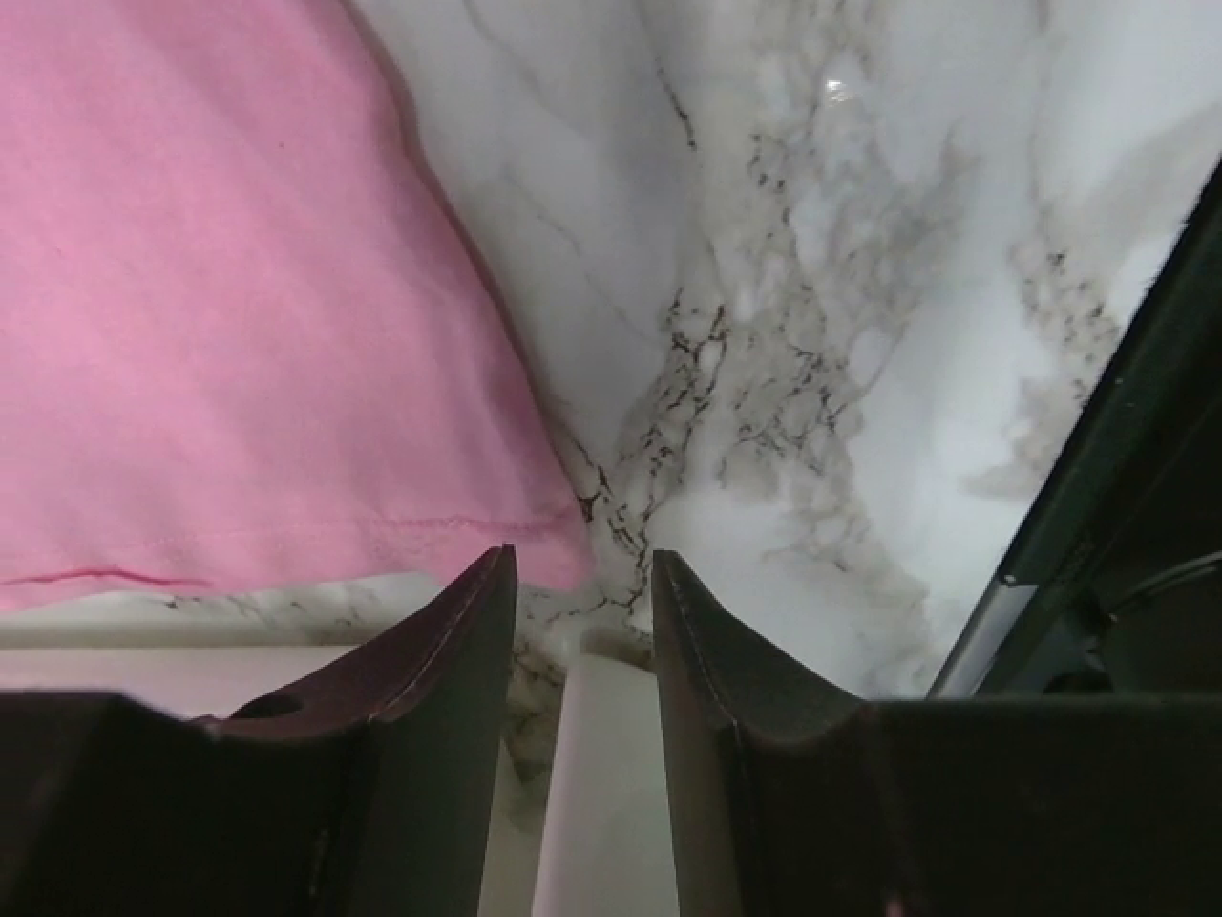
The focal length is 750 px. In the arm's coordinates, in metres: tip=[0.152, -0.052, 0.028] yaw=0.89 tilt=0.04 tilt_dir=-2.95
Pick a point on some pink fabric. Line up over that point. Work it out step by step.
Pink fabric: at (264, 381)
Spot straight below the gripper: (589, 482)
Gap right in the picture ≈ -0.061 m
Gap up in the picture ≈ 0.031 m
Picture right, in the arm's axes = (cos(yaw), sin(yaw)) = (cos(0.89), sin(0.89)) = (0.629, 0.777)
Picture up, in the arm's axes = (-sin(yaw), cos(yaw)) = (-0.777, 0.629)
Move = gap right × picture right + gap up × picture up = -0.061 × (0.629, 0.777) + 0.031 × (-0.777, 0.629) = (-0.062, -0.028) m
Goal = tip + move = (0.152, -0.052) + (-0.062, -0.028) = (0.090, -0.080) m
Distance to move = √((-0.062)² + (-0.028)²) = 0.068 m
Lined up before moving (within 0.02 m)? 0.068 ≥ 0.02, so no
